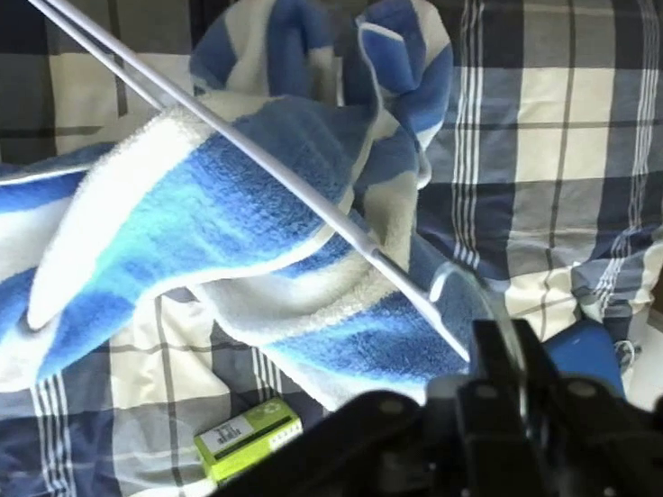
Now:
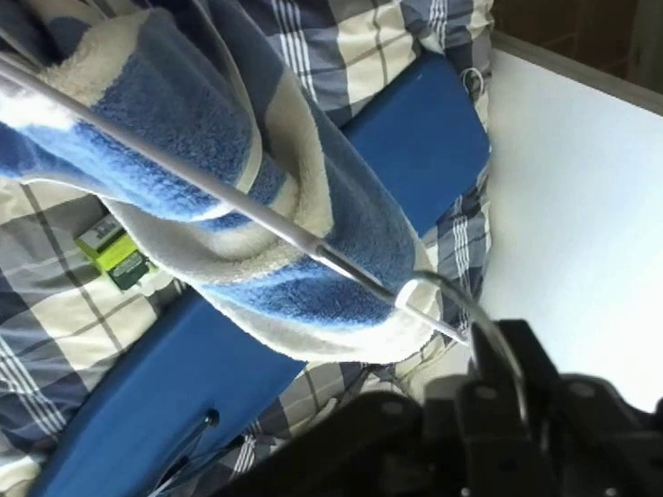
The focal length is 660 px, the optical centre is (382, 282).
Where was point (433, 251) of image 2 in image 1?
out of view
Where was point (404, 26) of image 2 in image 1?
[570, 290]
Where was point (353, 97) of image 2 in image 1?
hidden
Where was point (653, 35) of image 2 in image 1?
out of view
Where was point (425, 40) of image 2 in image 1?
[587, 306]
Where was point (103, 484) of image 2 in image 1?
out of view
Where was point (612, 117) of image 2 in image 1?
out of view
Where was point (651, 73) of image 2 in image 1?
out of view
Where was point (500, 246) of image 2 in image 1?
out of view
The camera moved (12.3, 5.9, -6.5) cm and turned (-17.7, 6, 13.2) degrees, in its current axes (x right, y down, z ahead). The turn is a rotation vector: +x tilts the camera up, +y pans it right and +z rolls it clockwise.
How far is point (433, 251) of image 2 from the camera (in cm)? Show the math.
In image 1: out of view, so can't triangulate
Depth ≈ 158.7 cm
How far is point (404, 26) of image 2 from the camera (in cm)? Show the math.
In image 1: (570, 290)
Lens distortion: small
Corrected for the turn = (570, 290) rotated by (17.7, -6, -13.2) degrees = (478, 47)
Shift in x = 478 - 404 = 74 px
Pixels from centre = 478 - 382 = 96 px
Depth = (focal length * move right - pixels from centre * move ahead) / shift = (660 * 12.3 - 96 * (-6.5)) / 74 = (8118 - (-624)) / 74 = 8742 / 74 = 118.1 cm
